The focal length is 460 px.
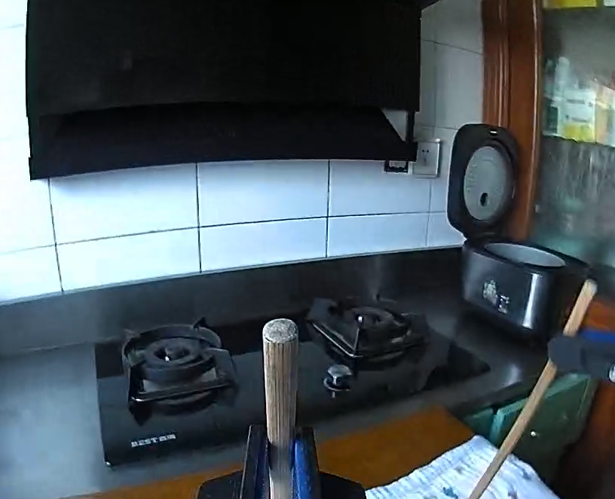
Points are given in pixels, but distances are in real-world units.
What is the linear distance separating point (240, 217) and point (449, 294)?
2.125 feet

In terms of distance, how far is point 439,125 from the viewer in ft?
4.145

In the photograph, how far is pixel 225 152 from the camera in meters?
0.973

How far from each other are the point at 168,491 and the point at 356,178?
34.76 inches

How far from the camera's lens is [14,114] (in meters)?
0.809

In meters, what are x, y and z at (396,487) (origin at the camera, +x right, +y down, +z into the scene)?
(0.120, 0.305, 0.541)

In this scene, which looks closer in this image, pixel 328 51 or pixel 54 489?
pixel 54 489

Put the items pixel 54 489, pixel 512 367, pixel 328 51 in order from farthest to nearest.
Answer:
pixel 328 51 > pixel 512 367 > pixel 54 489

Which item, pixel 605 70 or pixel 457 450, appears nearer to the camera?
pixel 457 450

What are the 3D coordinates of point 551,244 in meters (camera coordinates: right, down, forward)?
(0.715, -0.038, 1.238)

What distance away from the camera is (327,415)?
2.405ft

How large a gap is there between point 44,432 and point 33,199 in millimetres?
500

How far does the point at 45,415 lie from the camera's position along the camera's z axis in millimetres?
675

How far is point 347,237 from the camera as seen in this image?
1.221 m

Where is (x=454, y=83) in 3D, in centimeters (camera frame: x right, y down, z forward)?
(42.7, -49.3, 125.3)

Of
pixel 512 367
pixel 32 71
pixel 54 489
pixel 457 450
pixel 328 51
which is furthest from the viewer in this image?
pixel 328 51

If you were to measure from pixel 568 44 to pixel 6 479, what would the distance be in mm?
1589

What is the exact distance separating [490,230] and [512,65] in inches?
19.99

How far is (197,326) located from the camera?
0.920 metres

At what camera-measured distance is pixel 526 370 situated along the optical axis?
889 mm

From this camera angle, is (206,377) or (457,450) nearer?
(457,450)

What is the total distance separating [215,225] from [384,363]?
19.32 inches

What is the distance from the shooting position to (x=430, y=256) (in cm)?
133.2
